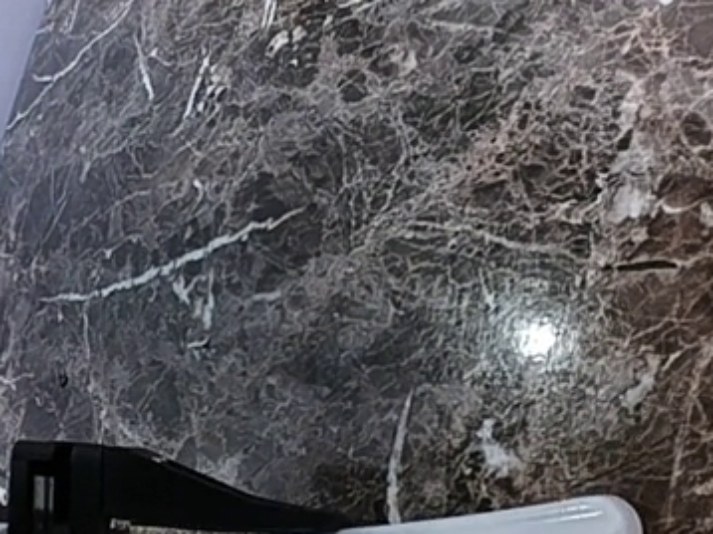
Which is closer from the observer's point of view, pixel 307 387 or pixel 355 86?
pixel 307 387

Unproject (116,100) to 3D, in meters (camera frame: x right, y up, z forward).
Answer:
(-0.166, 0.119, 0.450)

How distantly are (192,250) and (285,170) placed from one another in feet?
0.23

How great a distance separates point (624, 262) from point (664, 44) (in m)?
0.07

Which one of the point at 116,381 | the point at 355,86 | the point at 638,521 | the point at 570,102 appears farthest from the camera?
the point at 116,381

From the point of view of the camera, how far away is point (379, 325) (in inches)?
9.15

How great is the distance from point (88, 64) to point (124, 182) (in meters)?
0.17

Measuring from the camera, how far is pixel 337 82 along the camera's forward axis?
0.924 feet

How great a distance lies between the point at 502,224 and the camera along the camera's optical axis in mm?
208

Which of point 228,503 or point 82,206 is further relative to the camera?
point 82,206

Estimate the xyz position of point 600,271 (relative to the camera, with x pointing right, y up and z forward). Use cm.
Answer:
(6.8, -0.1, 18.2)

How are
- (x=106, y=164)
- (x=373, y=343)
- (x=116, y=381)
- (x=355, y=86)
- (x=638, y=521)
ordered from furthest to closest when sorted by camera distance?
1. (x=106, y=164)
2. (x=116, y=381)
3. (x=355, y=86)
4. (x=373, y=343)
5. (x=638, y=521)

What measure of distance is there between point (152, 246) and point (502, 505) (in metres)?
0.24

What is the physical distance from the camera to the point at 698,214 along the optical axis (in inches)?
6.52

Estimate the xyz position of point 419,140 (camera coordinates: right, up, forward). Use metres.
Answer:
(0.023, 0.045, 0.242)

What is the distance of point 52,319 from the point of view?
0.43 m

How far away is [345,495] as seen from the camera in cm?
22.2

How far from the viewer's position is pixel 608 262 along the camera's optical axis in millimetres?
181

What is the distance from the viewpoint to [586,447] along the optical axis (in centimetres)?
17.1

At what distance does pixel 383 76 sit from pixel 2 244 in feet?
1.49

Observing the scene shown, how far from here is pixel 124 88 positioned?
444 mm

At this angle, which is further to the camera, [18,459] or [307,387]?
[307,387]

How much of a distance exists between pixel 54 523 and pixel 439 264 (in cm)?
14.2
